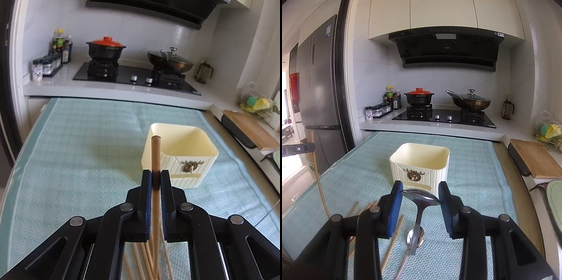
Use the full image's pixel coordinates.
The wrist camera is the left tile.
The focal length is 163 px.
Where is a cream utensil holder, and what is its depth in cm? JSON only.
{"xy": [190, 149], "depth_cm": 47.1}
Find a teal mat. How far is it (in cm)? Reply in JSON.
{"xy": [82, 159], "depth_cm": 42.4}
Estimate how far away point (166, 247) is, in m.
0.278
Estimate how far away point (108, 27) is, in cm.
99.1
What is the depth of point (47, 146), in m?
0.421
